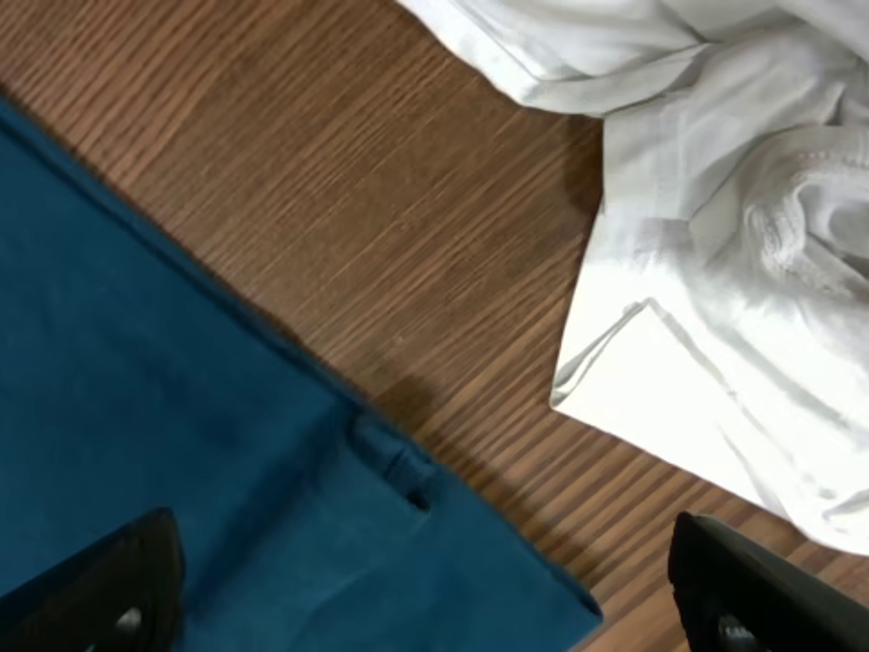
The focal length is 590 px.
### Forward gap along the gripper's axis between gripper tips and the blue cloth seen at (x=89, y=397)?
3.8 inches.

### The blue cloth — left of the gripper or not?
Yes.

### Camera view: the white garment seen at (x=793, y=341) left or right of the gripper?
Right.

